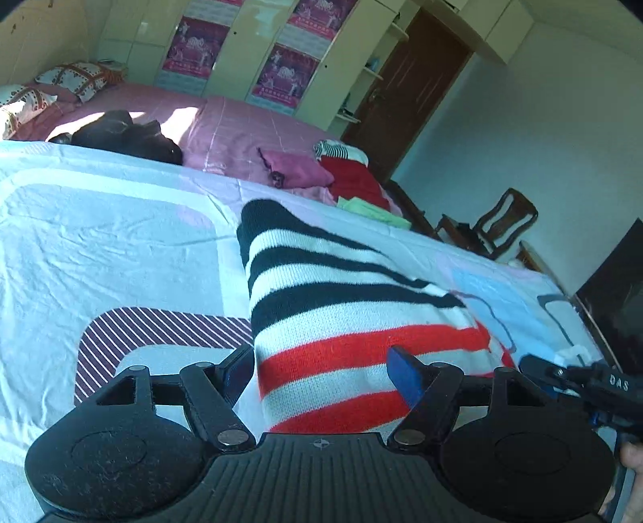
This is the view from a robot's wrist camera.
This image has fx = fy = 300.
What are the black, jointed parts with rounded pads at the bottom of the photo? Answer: They are the jaws of a gripper.
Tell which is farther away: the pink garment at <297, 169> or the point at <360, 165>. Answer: point at <360, 165>
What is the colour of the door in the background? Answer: The door is brown.
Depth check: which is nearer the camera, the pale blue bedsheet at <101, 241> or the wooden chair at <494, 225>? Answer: pale blue bedsheet
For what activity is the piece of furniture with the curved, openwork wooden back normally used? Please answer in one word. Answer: Sitting
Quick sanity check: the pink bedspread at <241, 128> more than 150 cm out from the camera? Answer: No.
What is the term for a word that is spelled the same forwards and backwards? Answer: A palindrome
